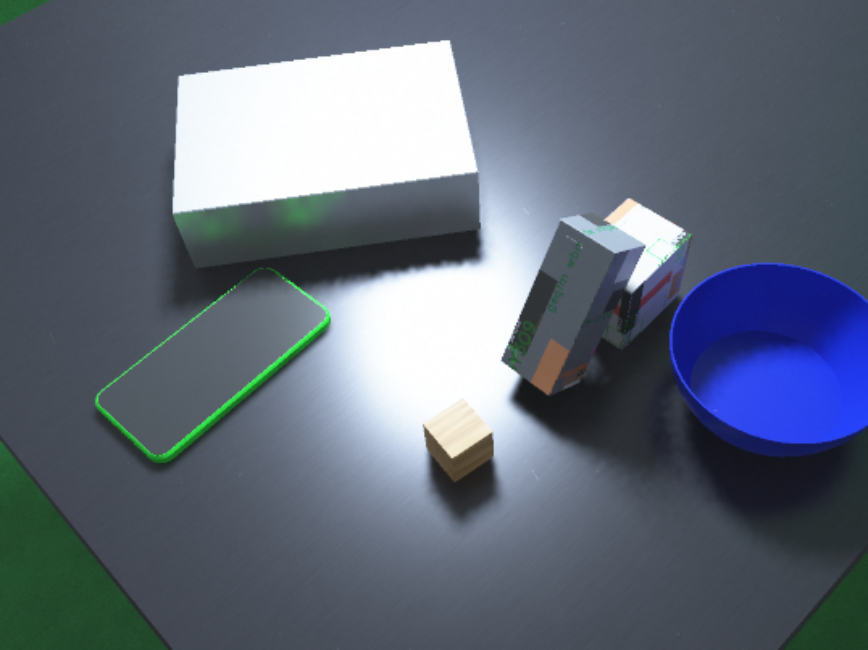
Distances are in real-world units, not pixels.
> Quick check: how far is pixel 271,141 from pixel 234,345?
6.0 inches
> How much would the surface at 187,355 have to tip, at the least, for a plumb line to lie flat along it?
90 degrees
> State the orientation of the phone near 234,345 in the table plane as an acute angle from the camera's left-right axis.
47 degrees
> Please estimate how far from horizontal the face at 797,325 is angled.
58 degrees
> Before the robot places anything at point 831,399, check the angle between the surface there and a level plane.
0 degrees
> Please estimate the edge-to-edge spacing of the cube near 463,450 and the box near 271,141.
6.4 inches
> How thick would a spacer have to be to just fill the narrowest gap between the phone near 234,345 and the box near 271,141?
0.5 inches
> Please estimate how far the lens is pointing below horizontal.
52 degrees
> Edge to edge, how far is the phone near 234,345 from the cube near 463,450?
4.5 inches
